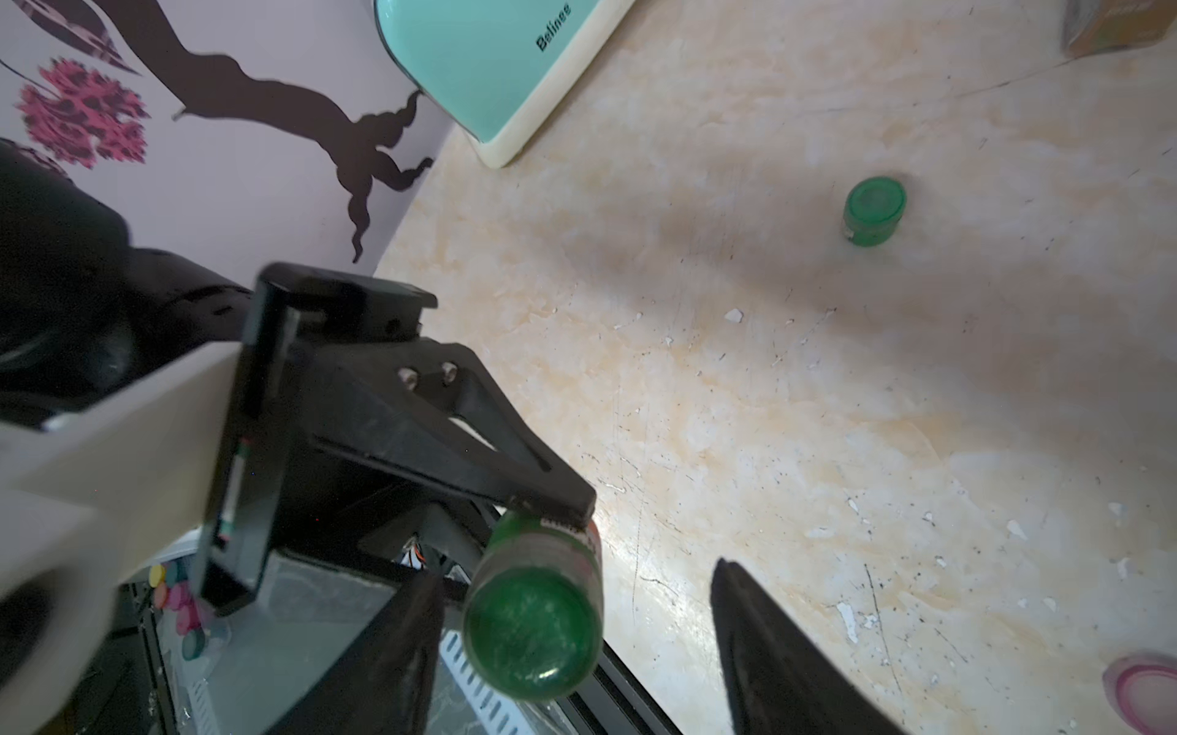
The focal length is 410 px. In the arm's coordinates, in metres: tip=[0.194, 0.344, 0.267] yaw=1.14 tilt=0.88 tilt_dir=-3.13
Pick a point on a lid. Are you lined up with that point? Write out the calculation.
Lid: pixel (533, 626)
Going straight down, the gripper lands at: (576, 589)
Error right in the image ≈ -0.008 m
Error up in the image ≈ -0.007 m
Image right, in the arm's axes = (cos(yaw), sin(yaw)) = (cos(1.14), sin(1.14)) = (0.418, 0.909)
Image up, in the arm's axes = (-sin(yaw), cos(yaw)) = (-0.909, 0.418)
Move = error right × image right + error up × image up = -0.008 × (0.418, 0.909) + (-0.007) × (-0.909, 0.418) = (0.003, -0.010) m
New position = tip + move = (0.194, 0.344) + (0.003, -0.010) = (0.197, 0.334) m
Distance to move = √(0.003² + (-0.010)²) = 0.010 m
Lined up (within 0.02 m)? 0.010 < 0.02, so yes
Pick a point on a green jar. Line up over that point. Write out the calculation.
Green jar: pixel (876, 203)
Going straight down, the gripper lands at: (576, 589)
Error right in the image ≈ 0.119 m
Error up in the image ≈ 0.192 m
Image right, in the arm's axes = (cos(yaw), sin(yaw)) = (cos(1.14), sin(1.14)) = (0.418, 0.909)
Image up, in the arm's axes = (-sin(yaw), cos(yaw)) = (-0.909, 0.418)
Move = error right × image right + error up × image up = 0.119 × (0.418, 0.909) + 0.192 × (-0.909, 0.418) = (-0.125, 0.188) m
New position = tip + move = (0.194, 0.344) + (-0.125, 0.188) = (0.069, 0.532) m
Distance to move = √((-0.125)² + 0.188²) = 0.226 m
Lined up to begin with (within 0.02 m)? 0.226 ≥ 0.02, so no
